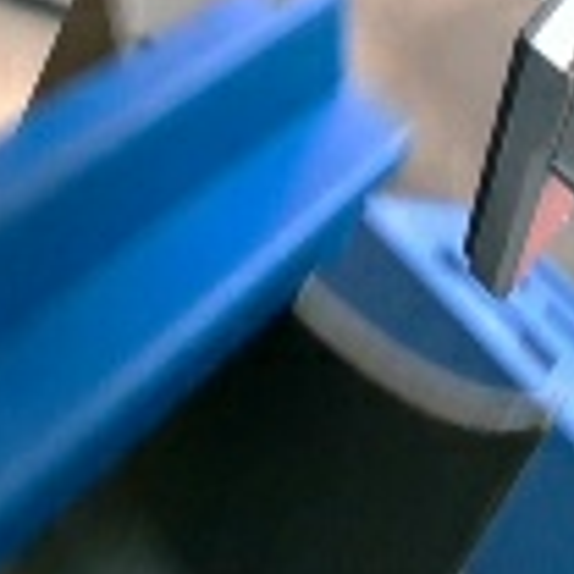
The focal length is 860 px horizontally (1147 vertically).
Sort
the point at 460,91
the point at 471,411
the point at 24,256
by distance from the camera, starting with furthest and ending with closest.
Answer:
the point at 460,91, the point at 471,411, the point at 24,256

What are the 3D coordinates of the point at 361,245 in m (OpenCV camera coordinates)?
(0.025, -0.011, 0.290)

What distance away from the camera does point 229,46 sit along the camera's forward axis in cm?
13.4

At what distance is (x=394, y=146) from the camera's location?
14.8cm

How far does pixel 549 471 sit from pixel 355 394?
0.128 m

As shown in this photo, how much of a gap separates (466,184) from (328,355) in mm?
438

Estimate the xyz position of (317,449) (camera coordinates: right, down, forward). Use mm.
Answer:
(6, 23, 164)

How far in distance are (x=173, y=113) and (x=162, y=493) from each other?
2.91 inches

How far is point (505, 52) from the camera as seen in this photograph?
1.914ft

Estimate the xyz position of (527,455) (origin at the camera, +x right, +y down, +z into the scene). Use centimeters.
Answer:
(4.1, 2.1, 14.9)

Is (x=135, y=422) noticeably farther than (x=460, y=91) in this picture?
No

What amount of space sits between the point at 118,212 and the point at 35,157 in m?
0.016

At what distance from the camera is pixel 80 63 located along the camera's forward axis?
18.7 cm

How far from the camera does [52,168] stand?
0.116m

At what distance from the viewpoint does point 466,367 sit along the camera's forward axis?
27.6 centimetres

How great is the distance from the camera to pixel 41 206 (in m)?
0.114

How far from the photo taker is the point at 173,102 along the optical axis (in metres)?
0.126

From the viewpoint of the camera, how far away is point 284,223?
0.134m

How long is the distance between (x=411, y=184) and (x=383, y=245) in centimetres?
31.4

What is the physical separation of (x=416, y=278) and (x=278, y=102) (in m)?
0.149

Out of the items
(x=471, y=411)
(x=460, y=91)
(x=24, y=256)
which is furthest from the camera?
(x=460, y=91)

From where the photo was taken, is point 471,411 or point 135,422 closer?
point 135,422

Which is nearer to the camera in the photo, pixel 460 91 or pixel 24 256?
pixel 24 256
